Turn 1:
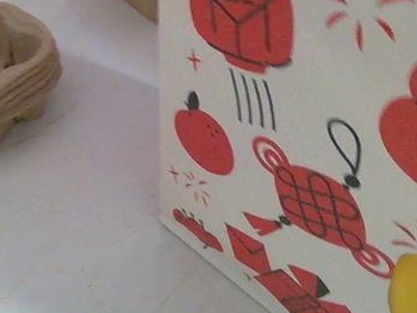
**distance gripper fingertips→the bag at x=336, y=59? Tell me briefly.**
About 79 mm straight-line.

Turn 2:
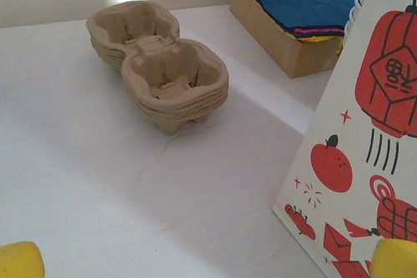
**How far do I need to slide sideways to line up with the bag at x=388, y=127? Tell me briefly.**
96 mm to the right.

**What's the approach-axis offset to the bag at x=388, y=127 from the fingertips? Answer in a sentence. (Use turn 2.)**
The bag at x=388, y=127 is 87 mm ahead.

